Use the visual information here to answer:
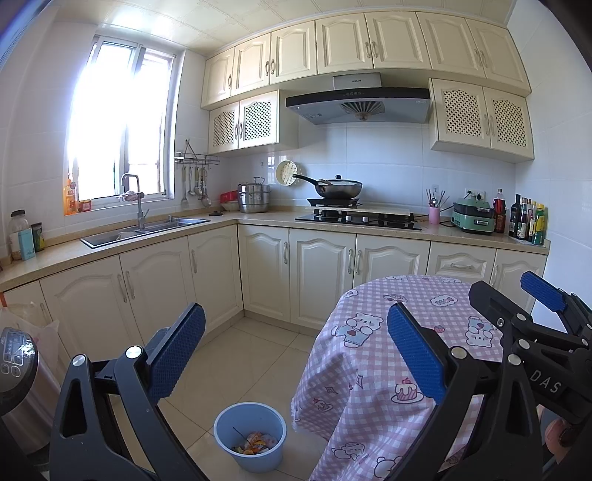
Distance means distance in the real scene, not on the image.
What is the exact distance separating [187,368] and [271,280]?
0.80m

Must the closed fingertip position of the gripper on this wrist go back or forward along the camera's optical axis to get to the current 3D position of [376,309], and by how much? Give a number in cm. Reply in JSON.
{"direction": "forward", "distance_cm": 38.7}

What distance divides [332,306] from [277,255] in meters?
0.47

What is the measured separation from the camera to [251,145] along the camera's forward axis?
1.67 metres

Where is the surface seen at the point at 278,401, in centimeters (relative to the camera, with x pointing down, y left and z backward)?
(79.1, 8.6, -92.7)

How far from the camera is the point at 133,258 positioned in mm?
856

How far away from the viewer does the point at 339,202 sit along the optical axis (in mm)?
1403

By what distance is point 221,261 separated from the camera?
1422 millimetres

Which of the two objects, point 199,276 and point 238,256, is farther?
point 238,256

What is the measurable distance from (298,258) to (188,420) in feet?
3.63

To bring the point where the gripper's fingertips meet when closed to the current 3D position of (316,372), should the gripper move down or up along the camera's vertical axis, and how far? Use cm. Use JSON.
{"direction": "down", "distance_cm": 25.2}

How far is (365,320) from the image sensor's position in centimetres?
47.3

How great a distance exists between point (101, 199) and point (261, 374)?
1.52 meters

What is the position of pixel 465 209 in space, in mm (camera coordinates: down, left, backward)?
(-180, -963, -1029)

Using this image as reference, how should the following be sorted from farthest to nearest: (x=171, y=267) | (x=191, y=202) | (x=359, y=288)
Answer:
1. (x=191, y=202)
2. (x=171, y=267)
3. (x=359, y=288)

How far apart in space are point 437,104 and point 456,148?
33.5 centimetres

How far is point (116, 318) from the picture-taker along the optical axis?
2.520 feet

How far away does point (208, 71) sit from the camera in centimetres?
157.1

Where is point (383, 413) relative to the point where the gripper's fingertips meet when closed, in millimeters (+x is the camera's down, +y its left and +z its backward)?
(254, -146, -150)

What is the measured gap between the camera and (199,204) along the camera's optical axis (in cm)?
187.9

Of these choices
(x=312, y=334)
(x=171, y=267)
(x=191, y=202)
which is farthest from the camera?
(x=191, y=202)

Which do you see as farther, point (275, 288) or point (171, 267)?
point (275, 288)

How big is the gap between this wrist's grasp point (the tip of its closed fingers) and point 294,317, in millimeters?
1450

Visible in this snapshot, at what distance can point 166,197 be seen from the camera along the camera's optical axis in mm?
1616

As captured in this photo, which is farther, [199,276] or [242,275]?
[242,275]

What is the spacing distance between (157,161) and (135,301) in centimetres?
125.4

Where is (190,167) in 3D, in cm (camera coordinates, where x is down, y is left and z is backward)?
(-61.9, 88.9, -172.4)
